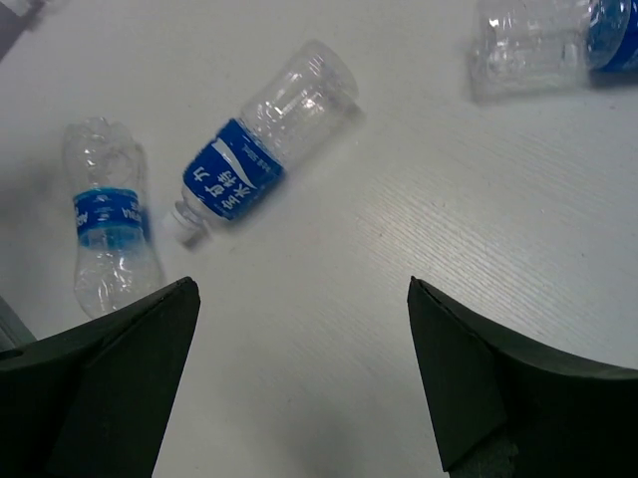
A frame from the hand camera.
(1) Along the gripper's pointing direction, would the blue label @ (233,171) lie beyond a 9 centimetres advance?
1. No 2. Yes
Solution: 2
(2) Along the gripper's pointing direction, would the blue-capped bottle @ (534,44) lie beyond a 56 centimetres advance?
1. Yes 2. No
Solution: 2
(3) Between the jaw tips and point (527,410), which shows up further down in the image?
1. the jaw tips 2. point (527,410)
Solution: 2
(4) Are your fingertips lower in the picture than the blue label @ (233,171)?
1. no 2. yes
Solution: 2
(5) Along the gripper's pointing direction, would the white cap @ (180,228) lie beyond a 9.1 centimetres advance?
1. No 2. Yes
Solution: 2
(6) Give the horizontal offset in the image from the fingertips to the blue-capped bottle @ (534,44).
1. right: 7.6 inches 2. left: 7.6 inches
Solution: 1
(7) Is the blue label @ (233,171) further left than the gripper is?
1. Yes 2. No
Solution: 1
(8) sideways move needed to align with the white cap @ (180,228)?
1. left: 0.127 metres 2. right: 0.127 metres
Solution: 1
